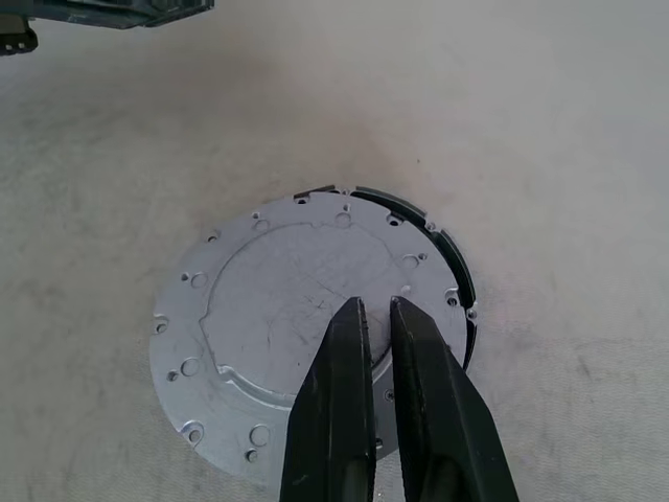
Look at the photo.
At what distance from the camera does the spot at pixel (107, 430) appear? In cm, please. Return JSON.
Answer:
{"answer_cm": 12.8}
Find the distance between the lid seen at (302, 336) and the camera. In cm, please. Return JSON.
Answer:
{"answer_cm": 10.4}
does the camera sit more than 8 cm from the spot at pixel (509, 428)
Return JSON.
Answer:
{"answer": true}
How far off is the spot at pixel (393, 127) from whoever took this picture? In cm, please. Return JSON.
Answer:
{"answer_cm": 19.2}
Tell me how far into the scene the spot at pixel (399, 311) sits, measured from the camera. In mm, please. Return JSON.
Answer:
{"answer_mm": 94}
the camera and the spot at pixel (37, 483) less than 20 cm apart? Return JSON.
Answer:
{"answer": true}
